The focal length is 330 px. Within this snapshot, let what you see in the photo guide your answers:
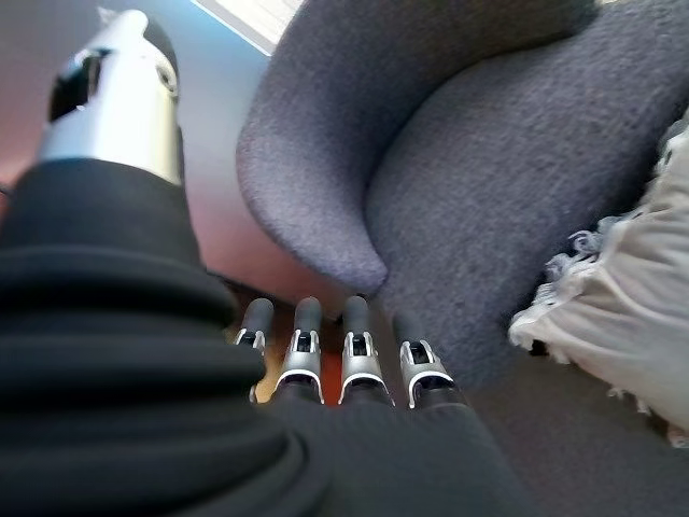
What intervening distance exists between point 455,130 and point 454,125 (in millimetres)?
23

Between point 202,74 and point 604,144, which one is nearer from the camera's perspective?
point 604,144

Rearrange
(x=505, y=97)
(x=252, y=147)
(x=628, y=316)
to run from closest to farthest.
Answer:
(x=628, y=316) < (x=505, y=97) < (x=252, y=147)

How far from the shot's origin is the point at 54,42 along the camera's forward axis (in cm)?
95.5

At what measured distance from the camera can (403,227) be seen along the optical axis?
26.93 inches

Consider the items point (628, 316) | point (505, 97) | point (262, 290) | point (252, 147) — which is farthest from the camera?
point (262, 290)

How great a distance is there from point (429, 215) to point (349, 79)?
0.468 m

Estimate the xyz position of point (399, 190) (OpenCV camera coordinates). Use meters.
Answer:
(0.180, -0.106, 0.765)

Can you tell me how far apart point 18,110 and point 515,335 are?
4.486 ft

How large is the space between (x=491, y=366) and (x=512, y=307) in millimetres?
102

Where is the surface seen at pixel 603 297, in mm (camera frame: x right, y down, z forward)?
(324, 70, 394)

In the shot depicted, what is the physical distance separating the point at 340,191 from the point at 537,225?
0.477m

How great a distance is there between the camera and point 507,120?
582 millimetres

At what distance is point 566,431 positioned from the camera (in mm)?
665

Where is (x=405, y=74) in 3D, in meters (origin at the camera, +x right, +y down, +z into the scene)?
(0.216, -0.413, 0.872)

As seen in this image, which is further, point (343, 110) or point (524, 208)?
point (343, 110)

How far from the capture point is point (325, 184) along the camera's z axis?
33.37 inches

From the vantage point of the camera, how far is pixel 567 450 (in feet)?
2.134

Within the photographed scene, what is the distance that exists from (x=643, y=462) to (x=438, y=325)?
43.7cm

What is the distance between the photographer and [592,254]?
1.445 feet

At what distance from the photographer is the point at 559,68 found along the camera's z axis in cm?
54.6

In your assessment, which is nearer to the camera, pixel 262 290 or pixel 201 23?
pixel 201 23

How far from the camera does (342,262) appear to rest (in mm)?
649
